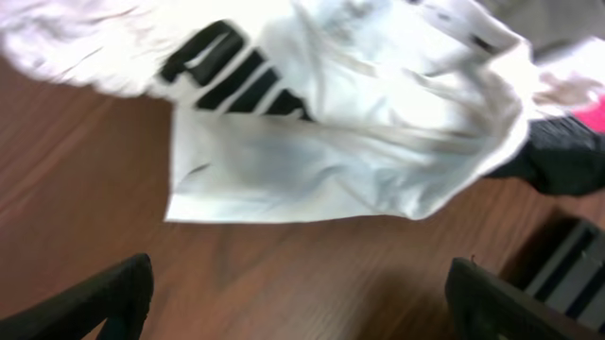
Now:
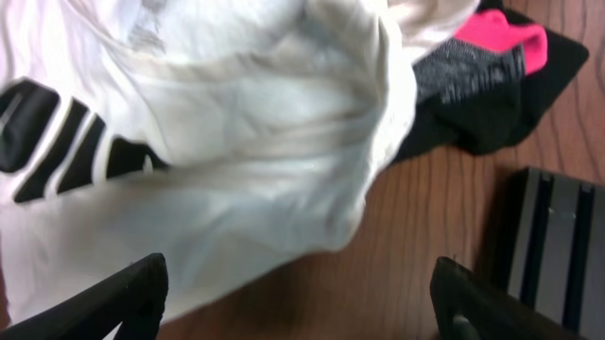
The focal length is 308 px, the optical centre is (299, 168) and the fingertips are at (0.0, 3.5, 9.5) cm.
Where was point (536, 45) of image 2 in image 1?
out of view
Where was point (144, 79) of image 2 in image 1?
[324, 58]
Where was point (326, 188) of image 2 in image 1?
[421, 176]
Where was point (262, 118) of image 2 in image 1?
[401, 115]
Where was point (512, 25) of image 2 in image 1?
out of view
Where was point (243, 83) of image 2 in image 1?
[399, 88]
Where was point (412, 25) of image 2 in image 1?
[542, 95]
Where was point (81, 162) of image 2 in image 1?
[252, 97]
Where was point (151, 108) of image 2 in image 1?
[320, 78]
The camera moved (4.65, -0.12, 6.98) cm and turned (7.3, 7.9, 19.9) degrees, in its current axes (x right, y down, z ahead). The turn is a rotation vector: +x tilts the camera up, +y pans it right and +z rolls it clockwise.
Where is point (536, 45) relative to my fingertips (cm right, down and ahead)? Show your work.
Same point in image 1: out of view, so can't triangulate
Depth ≈ 13.5 cm
Right of the camera ≈ 10.5 cm
Down from the camera ≈ -5.5 cm
From the fingertips = (right, down, depth) − fingertips = (10.5, -5.5, 13.5) − (0.0, 3.5, 9.5) = (10.5, -9.0, 4.0) cm
Between the fingers? no
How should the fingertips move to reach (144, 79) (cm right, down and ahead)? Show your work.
Same point in image 1: (324, 58)
Lens distortion: small
Corrected for the turn = (324, 58) rotated by (-7.3, -7.9, -19.9) degrees = (251, 105)
Parallax in x = 251 − 144 = 107 px
Pixels from centre = 251 − 299 = -48 px
Depth = (focal length × move right − pixels from centre × move ahead) / parallax = (308 × 4.65 − (-48) × 6.98) / 107 = (1432.2 − (-335.04)) / 107 = 1767.24 / 107 = 16.5 cm
Right of the camera ≈ -8.5 cm
Down from the camera ≈ -4.8 cm
From the fingertips = (right, down, depth) − fingertips = (-8.5, -4.8, 16.5) − (0.0, 3.5, 9.5) = (-8.5, -8.3, 7.0) cm
Between the fingers? no
